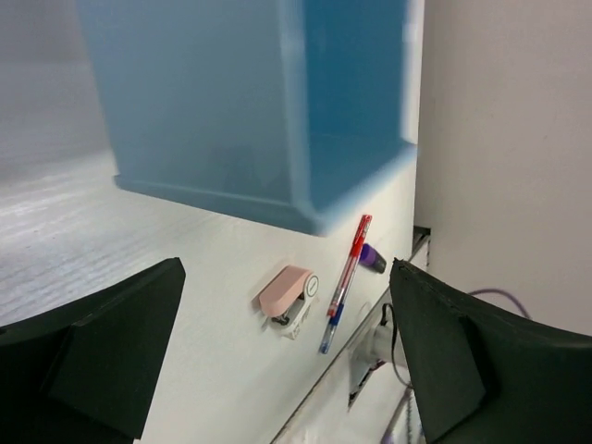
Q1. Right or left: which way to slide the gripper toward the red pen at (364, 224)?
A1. right

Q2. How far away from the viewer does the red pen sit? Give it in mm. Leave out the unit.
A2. 495

